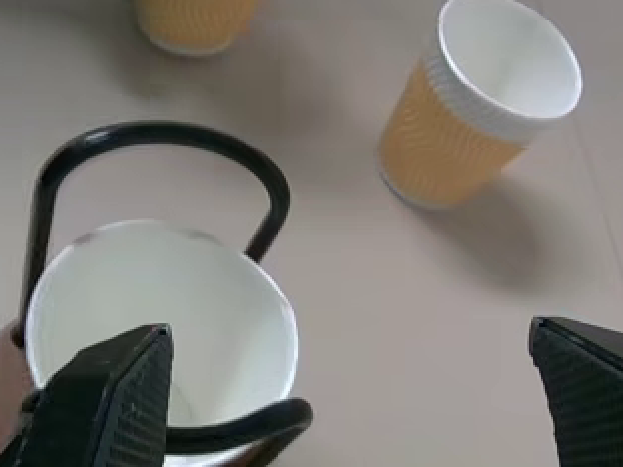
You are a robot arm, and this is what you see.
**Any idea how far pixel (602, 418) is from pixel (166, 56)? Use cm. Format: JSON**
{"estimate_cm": 33.7}

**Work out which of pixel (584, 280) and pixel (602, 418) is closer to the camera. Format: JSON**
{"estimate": "pixel (602, 418)"}

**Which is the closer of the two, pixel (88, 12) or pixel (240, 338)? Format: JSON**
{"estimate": "pixel (240, 338)"}

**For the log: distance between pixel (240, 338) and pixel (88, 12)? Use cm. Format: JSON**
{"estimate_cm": 22.7}

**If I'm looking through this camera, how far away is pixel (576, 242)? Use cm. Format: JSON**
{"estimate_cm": 43.6}

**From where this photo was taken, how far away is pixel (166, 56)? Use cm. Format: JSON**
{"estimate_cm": 38.8}

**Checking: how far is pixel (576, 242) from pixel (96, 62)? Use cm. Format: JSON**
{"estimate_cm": 26.8}

